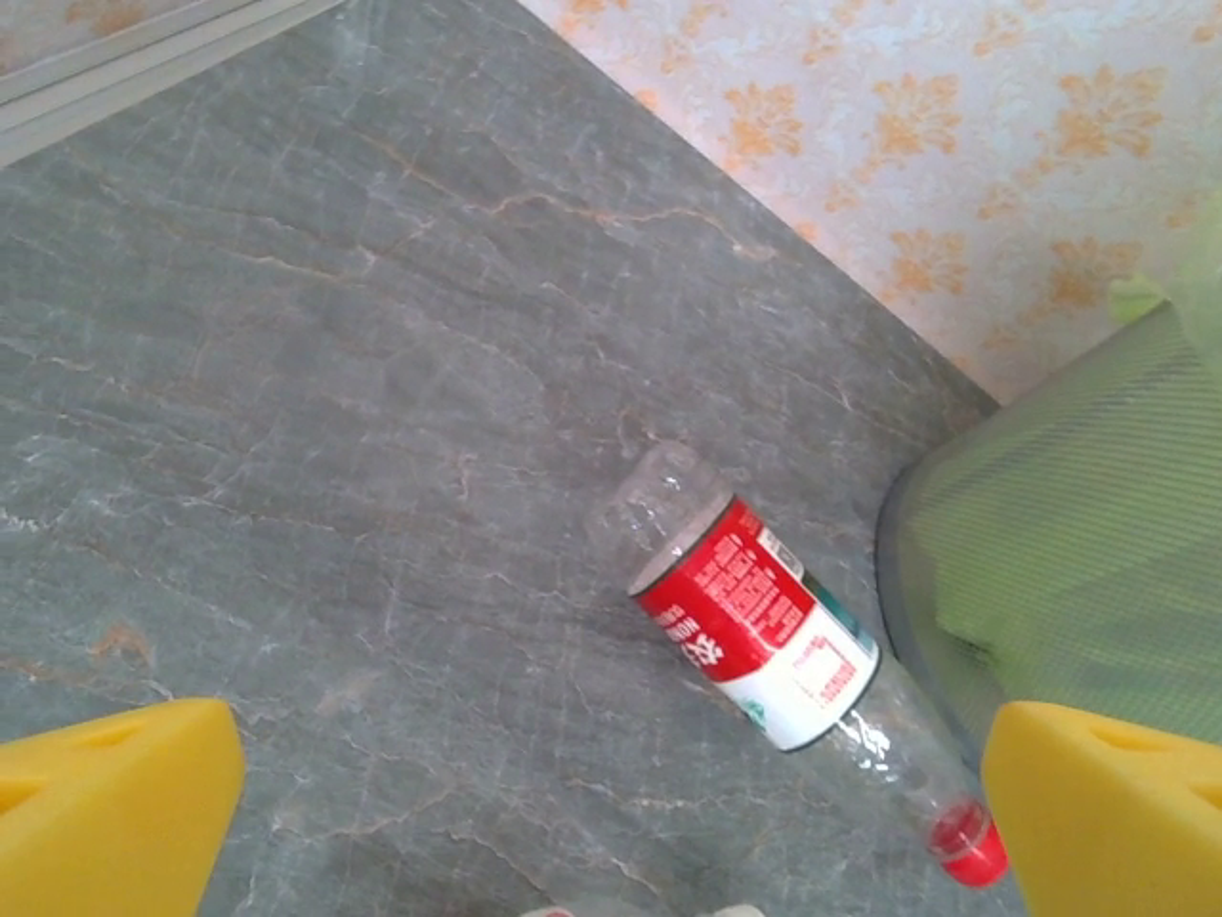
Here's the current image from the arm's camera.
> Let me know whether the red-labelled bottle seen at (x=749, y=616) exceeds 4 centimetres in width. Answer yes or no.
yes
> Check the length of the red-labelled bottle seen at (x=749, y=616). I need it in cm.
22.6 centimetres
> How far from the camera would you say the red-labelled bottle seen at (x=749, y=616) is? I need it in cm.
29.5 centimetres
